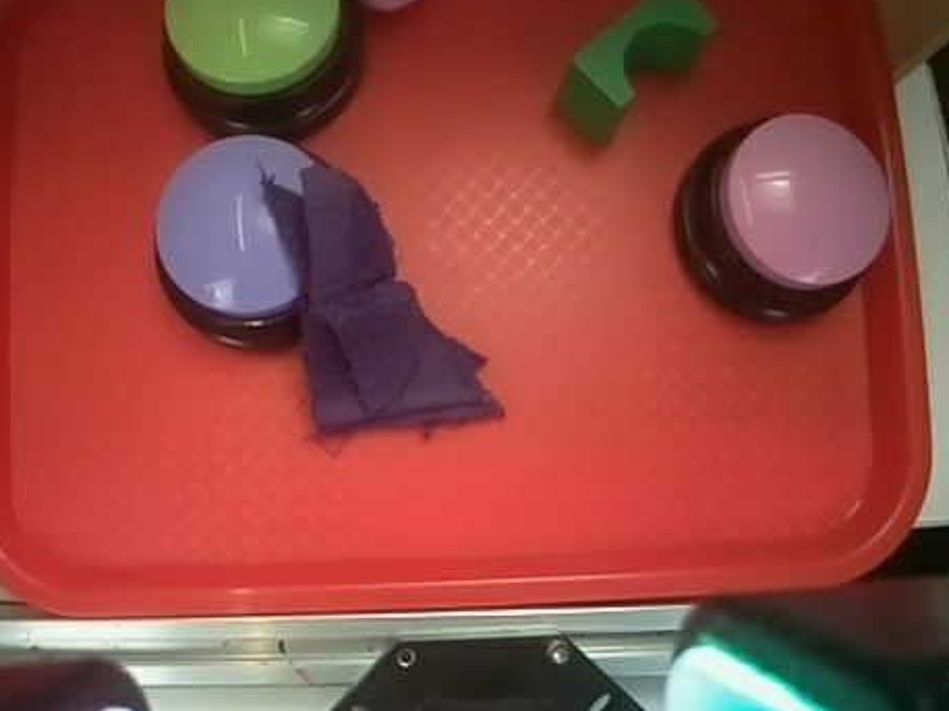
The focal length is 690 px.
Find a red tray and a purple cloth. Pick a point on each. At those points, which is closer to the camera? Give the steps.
Red tray: at (626, 490), depth ≈ 29.2 cm
Purple cloth: at (376, 324), depth ≈ 26.5 cm
Comparison: 26.5 < 29.2
Answer: purple cloth
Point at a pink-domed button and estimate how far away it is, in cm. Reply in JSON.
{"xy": [792, 214], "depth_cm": 26.2}
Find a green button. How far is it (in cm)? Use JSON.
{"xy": [260, 30], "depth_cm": 27.0}
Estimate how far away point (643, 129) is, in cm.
29.8
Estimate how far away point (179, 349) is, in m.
0.291
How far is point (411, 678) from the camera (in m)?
0.267
